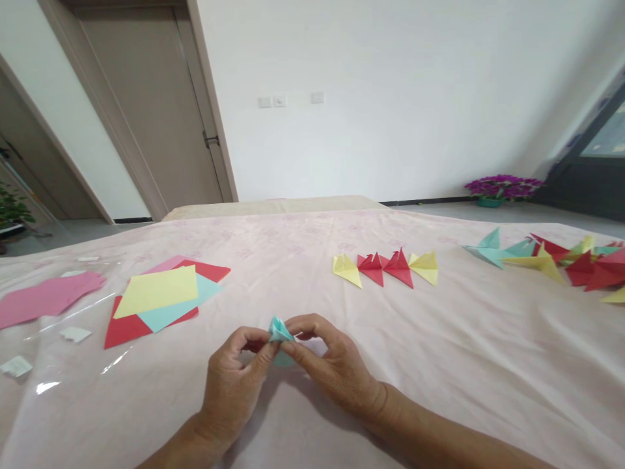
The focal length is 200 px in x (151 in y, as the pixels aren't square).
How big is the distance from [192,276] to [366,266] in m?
0.419

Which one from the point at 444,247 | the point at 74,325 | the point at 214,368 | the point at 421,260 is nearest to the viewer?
the point at 214,368

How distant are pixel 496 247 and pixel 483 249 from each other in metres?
0.035

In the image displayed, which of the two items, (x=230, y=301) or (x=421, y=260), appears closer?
(x=230, y=301)

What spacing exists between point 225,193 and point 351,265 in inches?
74.11

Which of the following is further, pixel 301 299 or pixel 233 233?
pixel 233 233

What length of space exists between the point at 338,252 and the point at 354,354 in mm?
364

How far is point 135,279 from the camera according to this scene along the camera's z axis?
42.9 cm

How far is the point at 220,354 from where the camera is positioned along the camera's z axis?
0.216 meters

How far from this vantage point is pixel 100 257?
1.653 feet

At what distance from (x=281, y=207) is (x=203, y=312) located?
687mm

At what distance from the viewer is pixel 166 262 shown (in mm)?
501

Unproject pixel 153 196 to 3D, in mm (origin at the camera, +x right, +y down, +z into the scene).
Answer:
(-1501, -481, 1675)

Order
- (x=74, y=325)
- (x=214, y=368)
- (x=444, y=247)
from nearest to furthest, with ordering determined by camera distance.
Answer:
(x=214, y=368) → (x=74, y=325) → (x=444, y=247)

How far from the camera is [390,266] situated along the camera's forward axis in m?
0.515

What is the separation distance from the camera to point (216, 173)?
1841 mm

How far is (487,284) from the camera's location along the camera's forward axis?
0.481 m

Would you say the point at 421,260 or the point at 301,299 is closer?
the point at 301,299

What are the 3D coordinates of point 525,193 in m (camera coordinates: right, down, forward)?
(1.855, -0.485, 2.188)

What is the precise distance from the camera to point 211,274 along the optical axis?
0.465 meters

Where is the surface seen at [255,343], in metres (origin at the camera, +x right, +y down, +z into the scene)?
(-0.079, 0.199, 0.274)

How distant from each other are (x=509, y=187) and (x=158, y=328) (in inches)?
111.72

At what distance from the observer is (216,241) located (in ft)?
2.022
